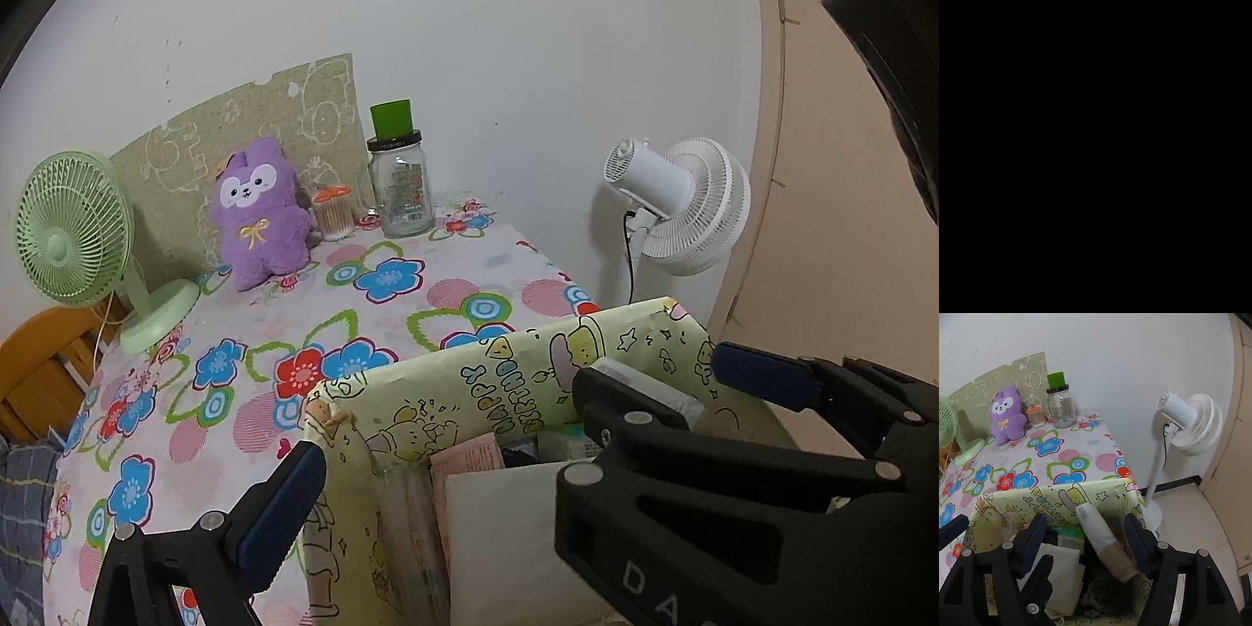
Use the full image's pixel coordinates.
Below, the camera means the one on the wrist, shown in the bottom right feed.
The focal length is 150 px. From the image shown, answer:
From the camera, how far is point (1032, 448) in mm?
409

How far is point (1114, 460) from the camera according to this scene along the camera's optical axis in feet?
1.105

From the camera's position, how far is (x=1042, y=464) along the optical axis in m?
0.347

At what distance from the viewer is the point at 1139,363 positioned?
482mm

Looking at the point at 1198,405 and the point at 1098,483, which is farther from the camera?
the point at 1198,405

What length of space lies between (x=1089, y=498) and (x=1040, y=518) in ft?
0.240

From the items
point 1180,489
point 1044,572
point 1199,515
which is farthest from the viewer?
point 1180,489

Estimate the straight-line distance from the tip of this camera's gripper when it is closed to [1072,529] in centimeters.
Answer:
6.2

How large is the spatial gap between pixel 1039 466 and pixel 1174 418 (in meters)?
0.510

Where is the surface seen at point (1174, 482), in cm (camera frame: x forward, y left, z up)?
(111.8, -67.1, -10.3)

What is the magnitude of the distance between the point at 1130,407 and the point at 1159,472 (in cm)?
34.8

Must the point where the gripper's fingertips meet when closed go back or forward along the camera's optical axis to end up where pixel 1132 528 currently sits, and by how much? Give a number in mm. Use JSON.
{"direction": "back", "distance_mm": 32}

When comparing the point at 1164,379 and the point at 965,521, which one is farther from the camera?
the point at 1164,379

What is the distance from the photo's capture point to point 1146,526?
0.381 ft

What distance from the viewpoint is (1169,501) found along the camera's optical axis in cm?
106.8

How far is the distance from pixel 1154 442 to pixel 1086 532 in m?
0.750

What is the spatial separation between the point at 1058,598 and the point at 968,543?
11.9 centimetres

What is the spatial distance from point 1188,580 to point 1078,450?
35.3cm

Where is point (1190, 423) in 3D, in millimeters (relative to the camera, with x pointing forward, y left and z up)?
(478, -378, 185)

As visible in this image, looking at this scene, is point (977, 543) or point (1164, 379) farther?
point (1164, 379)

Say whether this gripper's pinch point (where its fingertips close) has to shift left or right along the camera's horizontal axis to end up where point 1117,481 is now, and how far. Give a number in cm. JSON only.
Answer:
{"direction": "right", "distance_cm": 3.2}

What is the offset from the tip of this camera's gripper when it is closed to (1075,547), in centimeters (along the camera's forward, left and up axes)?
(0.8, 1.1, -3.5)

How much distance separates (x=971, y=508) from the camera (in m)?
0.257

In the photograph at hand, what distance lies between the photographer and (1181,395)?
0.596 m

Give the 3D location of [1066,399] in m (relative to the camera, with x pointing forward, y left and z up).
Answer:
(0.419, 0.088, 0.219)

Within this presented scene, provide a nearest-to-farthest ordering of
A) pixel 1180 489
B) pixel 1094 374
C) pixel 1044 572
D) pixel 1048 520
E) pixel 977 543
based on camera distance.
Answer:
pixel 1044 572 → pixel 977 543 → pixel 1048 520 → pixel 1094 374 → pixel 1180 489

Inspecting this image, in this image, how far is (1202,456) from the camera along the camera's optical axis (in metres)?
0.945
